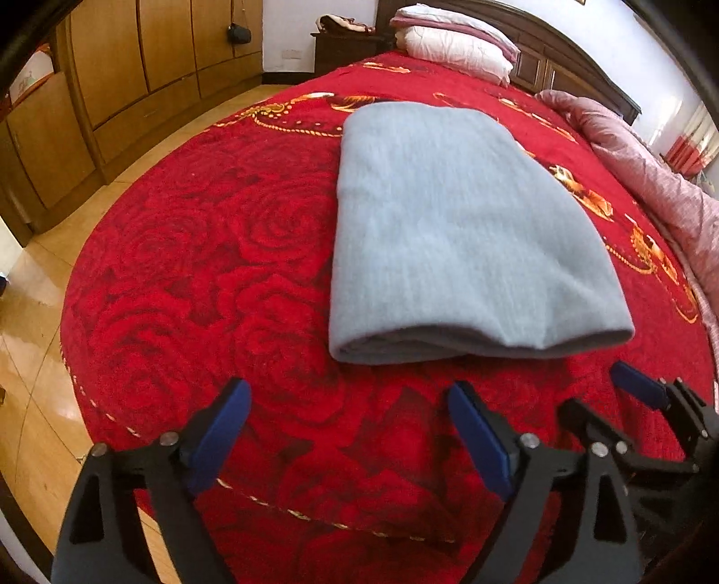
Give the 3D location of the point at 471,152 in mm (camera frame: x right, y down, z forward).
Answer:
(83, -103, 151)

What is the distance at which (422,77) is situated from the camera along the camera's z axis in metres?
0.555

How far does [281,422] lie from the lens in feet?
0.346

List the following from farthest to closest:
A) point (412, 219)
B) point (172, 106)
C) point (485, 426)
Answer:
point (172, 106), point (412, 219), point (485, 426)

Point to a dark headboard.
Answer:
(561, 59)

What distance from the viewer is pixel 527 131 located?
1.279 feet

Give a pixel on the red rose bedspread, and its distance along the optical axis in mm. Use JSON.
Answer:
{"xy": [215, 269], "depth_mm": 137}

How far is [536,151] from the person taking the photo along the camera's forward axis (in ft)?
1.009

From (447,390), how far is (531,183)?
136 mm

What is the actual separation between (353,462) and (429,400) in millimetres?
43

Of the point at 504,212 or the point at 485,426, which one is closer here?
the point at 485,426

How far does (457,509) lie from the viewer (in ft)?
0.289

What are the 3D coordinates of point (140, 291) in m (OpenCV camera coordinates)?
(-0.119, -0.009, 0.126)

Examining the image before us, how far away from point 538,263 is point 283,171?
18.0 centimetres

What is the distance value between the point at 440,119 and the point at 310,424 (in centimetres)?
21.7

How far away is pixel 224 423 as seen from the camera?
0.274 ft

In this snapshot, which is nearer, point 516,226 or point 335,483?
point 335,483

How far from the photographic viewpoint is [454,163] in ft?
0.476

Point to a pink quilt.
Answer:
[651,179]

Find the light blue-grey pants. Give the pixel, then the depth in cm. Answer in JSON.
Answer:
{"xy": [454, 234], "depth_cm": 12.4}

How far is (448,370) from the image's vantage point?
12.0 cm
